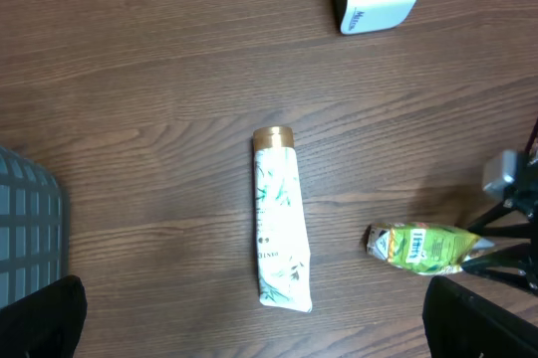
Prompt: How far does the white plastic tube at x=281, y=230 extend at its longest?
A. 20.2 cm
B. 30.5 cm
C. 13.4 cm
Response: A.

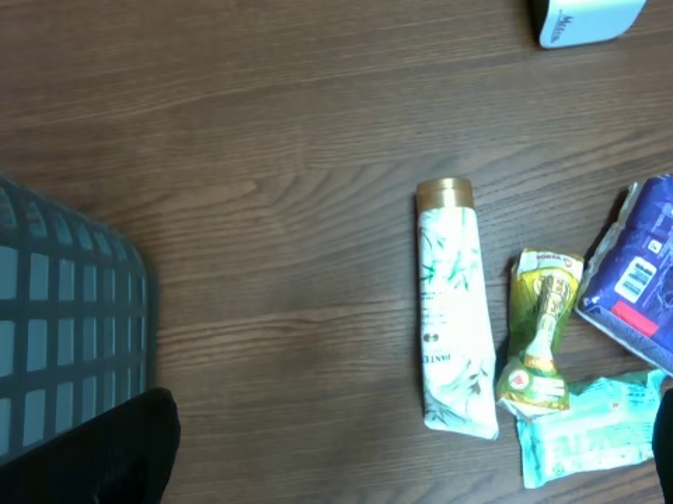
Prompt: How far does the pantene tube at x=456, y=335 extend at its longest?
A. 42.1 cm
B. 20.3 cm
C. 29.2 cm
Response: B.

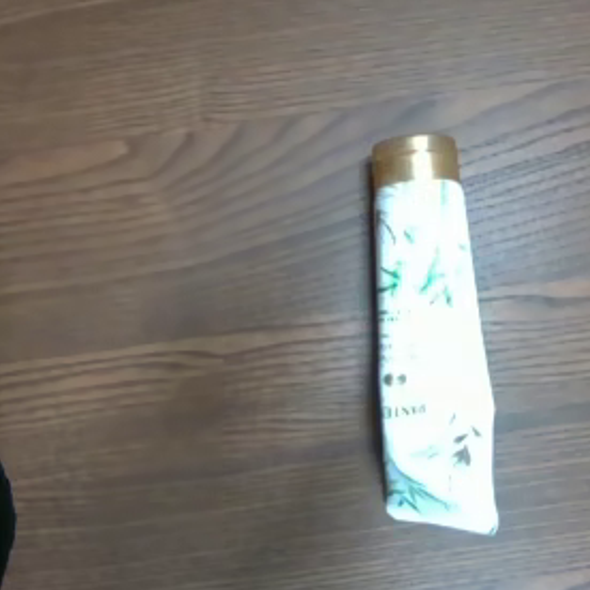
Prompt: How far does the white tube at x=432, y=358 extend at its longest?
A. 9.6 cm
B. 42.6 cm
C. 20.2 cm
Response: C.

